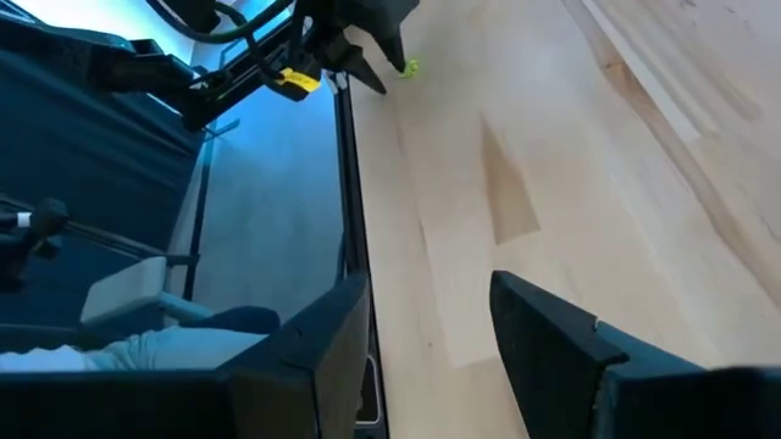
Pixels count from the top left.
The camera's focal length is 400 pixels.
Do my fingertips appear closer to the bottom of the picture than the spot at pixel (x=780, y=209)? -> yes
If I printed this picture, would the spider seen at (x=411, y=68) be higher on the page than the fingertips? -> yes
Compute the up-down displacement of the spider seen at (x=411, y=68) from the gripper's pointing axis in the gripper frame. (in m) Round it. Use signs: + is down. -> -0.06
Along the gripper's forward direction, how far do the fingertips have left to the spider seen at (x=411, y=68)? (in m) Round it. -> 0.33
